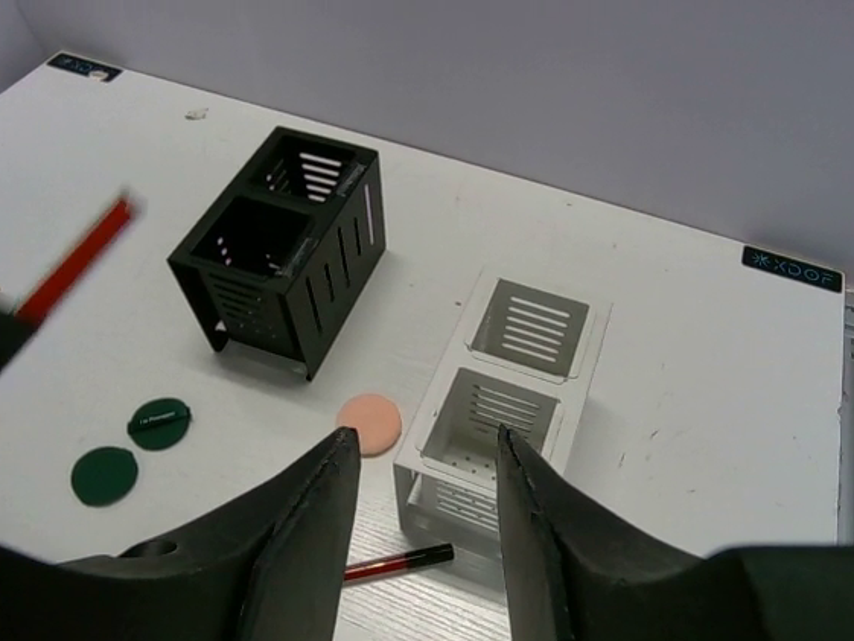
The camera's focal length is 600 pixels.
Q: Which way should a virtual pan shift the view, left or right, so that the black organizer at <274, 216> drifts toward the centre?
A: left
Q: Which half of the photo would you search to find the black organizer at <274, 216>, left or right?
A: left
